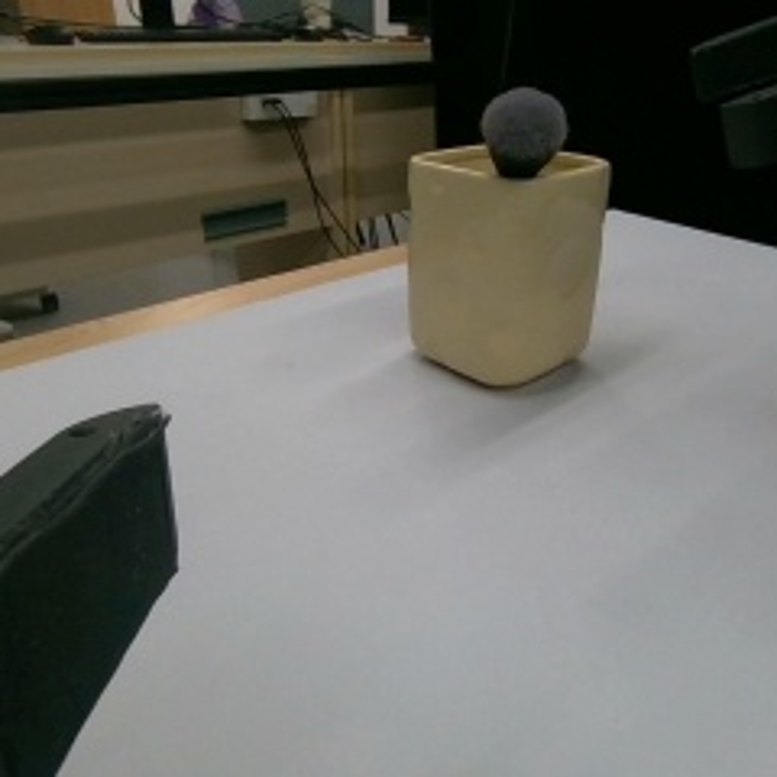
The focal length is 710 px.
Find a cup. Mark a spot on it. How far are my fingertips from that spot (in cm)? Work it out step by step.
Where the fingertips would meet: pixel (485, 435), depth ≈ 11.4 cm
Cup: pixel (506, 270), depth ≈ 33.3 cm
Forward = object depth - fingertip depth = 33.3 - 11.4 = 21.9 cm
Right of the fingertips ≈ 2.9 cm
Down from the fingertips ≈ -6.3 cm
Total distance = √(forward² + right² + down²) = √(21.9² + 2.9² + (-6.3)²) = 23.0 cm
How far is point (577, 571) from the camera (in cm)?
24.9
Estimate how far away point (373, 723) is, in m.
0.195
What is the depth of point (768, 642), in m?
0.221
